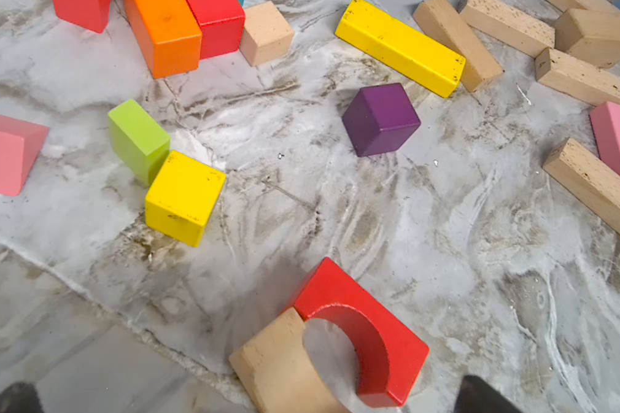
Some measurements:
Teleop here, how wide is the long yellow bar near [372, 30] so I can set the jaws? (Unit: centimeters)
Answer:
3.2 cm.
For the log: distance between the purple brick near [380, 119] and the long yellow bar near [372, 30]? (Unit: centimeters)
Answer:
8.4 cm.
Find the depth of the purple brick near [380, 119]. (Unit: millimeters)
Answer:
230 mm.
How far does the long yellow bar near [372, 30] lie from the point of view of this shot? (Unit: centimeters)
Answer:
28.4 cm.
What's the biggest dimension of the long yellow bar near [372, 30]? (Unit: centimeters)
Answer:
8.9 cm.
